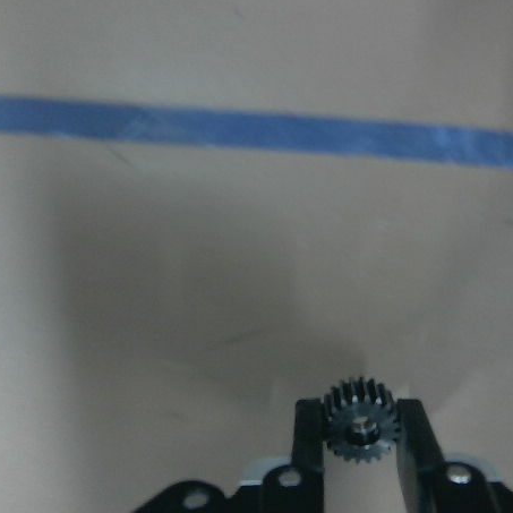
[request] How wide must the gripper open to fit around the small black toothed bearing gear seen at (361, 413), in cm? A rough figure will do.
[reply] 2 centimetres
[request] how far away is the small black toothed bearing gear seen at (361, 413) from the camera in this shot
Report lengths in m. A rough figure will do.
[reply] 0.14 metres
